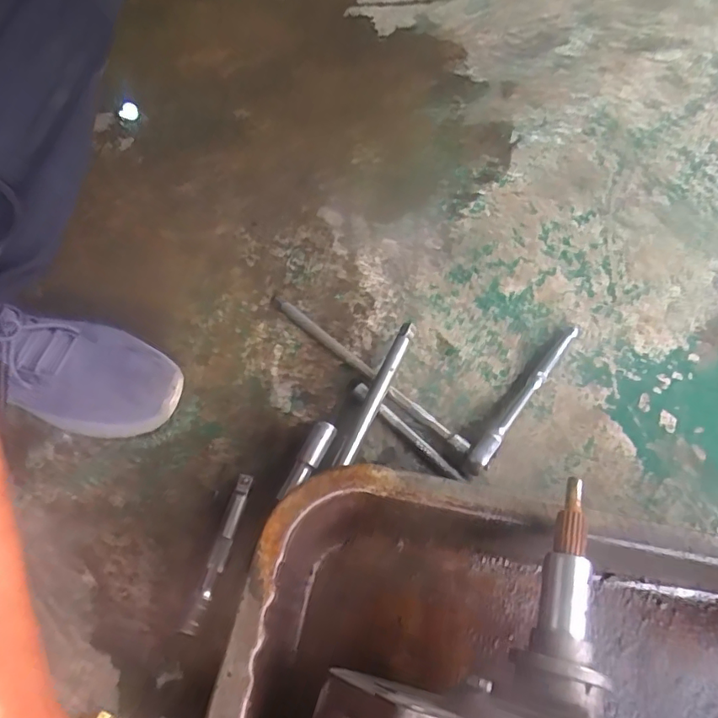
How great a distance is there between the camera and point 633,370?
52.4cm

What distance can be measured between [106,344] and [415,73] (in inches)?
23.63

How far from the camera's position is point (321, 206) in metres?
0.629

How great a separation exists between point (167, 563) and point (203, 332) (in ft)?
0.743

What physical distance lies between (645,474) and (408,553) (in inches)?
8.93

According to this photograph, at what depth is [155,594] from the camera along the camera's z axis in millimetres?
420

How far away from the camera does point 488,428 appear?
0.472 meters

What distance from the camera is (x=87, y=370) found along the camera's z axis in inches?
18.06

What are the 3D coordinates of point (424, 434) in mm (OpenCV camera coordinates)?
(60, 69, 479)

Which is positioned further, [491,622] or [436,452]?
[436,452]

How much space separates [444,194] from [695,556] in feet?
1.527

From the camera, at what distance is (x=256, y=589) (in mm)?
329

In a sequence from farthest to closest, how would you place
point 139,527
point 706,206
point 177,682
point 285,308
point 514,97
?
point 514,97 → point 706,206 → point 285,308 → point 139,527 → point 177,682

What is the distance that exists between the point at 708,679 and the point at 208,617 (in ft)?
1.240

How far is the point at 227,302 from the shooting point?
56.1cm

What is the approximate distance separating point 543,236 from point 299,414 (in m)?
0.356

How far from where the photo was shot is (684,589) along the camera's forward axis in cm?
40.9

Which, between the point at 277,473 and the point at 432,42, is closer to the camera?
the point at 277,473

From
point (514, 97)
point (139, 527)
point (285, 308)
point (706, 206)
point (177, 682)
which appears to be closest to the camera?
point (177, 682)

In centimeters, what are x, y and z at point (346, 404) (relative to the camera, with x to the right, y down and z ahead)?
(-1.2, 4.3, 50.3)

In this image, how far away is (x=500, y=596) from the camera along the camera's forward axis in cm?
41.4

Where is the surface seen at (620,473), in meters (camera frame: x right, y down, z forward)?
(0.235, 0.102, 0.471)

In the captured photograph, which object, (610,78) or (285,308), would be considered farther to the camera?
(610,78)
